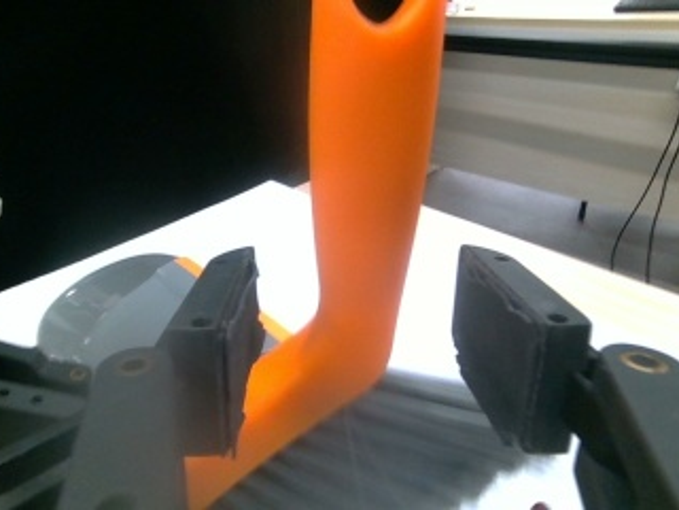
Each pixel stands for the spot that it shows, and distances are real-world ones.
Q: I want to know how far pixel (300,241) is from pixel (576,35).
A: about 81.9 centimetres
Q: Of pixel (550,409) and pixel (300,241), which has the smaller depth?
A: pixel (550,409)
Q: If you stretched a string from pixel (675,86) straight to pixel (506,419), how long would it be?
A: about 134.5 centimetres
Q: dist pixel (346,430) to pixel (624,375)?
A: about 23.5 centimetres
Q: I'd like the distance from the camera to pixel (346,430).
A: about 27.8 centimetres
